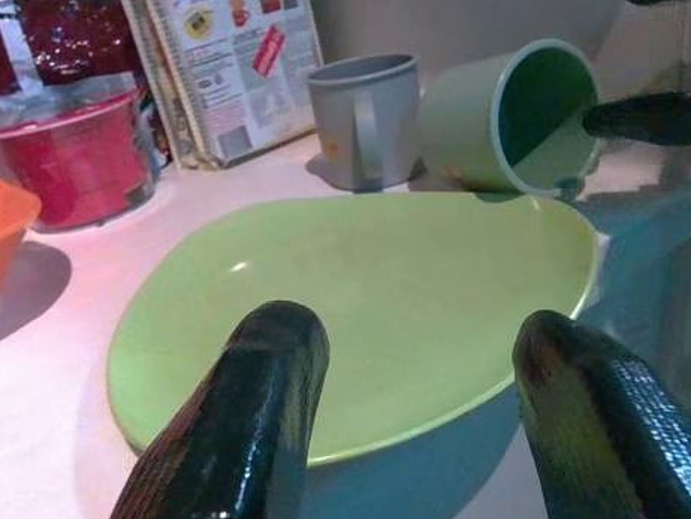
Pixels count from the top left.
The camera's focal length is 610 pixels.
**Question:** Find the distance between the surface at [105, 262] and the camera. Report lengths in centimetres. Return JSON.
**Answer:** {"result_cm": 41.1}

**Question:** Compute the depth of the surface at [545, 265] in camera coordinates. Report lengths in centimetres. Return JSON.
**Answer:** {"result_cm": 27.4}

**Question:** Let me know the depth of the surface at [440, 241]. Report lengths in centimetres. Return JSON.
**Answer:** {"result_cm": 32.6}

